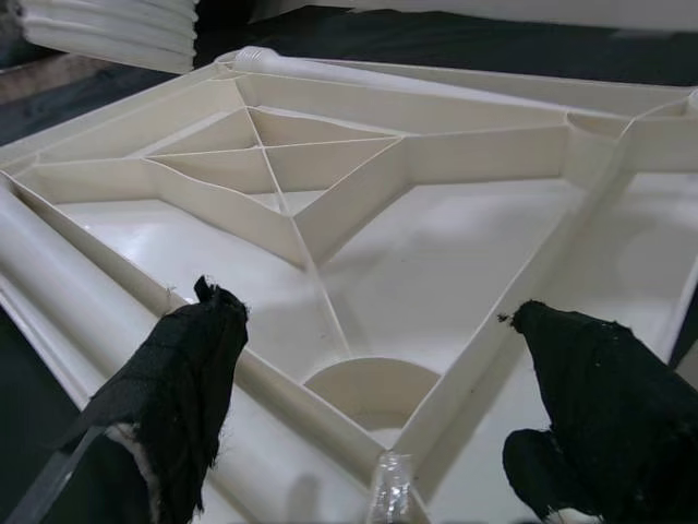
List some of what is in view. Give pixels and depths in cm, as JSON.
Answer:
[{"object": "round corner socket", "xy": [371, 386], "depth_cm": 15.2}]

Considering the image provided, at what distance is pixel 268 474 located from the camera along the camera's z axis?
12.2cm

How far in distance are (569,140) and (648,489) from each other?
0.232 meters

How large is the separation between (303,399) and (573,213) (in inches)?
5.90

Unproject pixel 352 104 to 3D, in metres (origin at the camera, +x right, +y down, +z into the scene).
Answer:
(-0.002, -0.132, 0.370)

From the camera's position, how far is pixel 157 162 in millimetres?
301

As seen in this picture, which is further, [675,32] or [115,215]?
[675,32]

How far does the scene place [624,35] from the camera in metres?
0.484

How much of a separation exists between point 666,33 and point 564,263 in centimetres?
44.2

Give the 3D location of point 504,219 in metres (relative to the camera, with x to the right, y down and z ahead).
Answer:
(0.082, -0.023, 0.243)

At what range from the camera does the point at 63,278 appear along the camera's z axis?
0.193 metres

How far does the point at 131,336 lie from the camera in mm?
164

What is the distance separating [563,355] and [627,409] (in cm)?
1.9

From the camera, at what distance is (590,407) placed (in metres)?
0.076

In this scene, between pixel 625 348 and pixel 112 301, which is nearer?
pixel 625 348

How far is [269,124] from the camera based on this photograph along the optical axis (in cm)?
38.9

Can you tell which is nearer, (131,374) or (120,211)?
(131,374)

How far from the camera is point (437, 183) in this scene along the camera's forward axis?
0.935 feet
